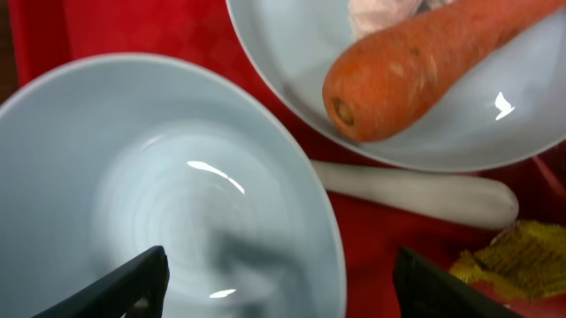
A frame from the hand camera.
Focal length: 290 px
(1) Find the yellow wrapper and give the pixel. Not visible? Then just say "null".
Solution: (512, 256)
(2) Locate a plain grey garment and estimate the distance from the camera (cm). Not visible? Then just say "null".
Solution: null
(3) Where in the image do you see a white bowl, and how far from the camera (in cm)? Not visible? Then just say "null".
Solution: (159, 194), 13 centimeters
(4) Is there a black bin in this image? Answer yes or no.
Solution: No
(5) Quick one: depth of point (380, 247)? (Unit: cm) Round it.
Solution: Approximately 13 centimeters
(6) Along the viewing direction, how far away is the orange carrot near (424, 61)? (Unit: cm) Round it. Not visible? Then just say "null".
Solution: Approximately 10 centimeters
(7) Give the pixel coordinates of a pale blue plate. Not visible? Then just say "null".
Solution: (495, 124)
